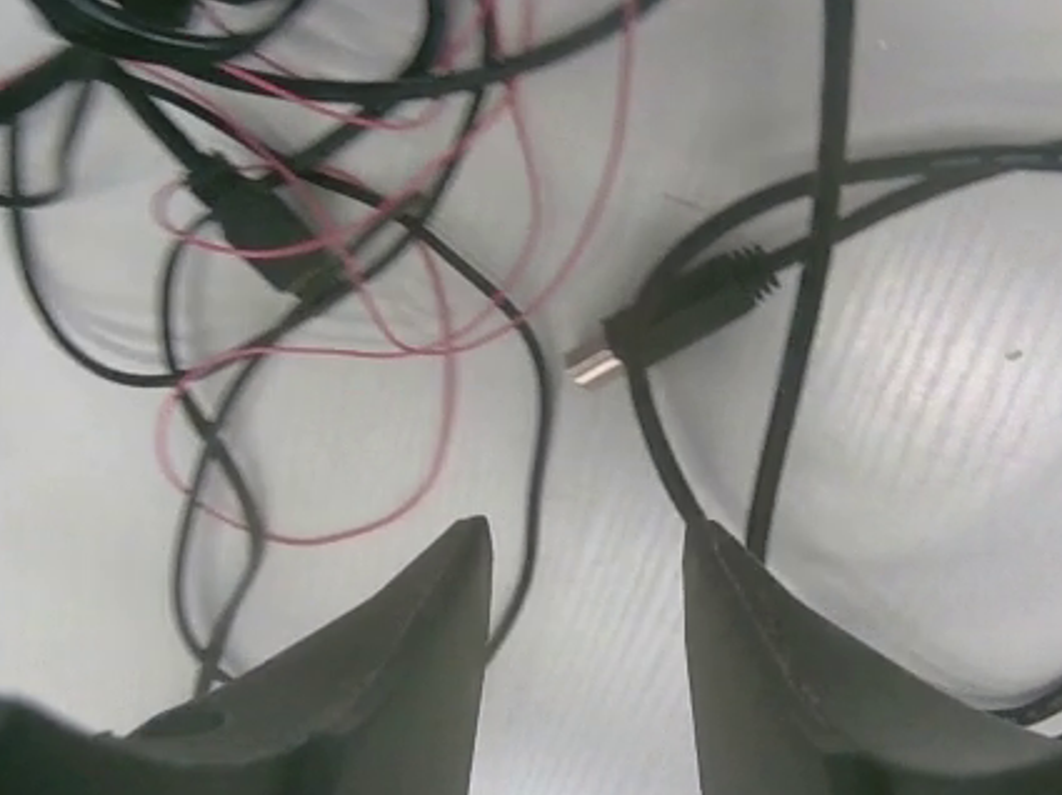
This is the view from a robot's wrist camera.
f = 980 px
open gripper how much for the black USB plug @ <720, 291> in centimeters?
1.4

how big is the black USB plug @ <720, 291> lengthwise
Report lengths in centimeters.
5.6

